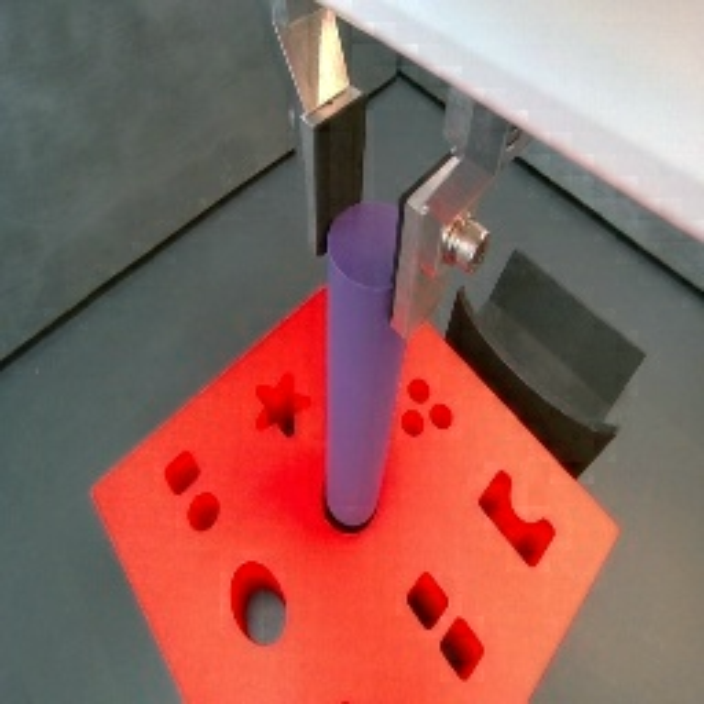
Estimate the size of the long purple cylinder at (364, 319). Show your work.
Real span ≈ 14.7 cm
Edge pixels: (363, 524), (366, 205)
Span in the image = √((366 − 363)² + (524 − 205)²) = 319 px
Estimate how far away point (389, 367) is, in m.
0.16
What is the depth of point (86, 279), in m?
0.38
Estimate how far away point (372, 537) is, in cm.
25.3
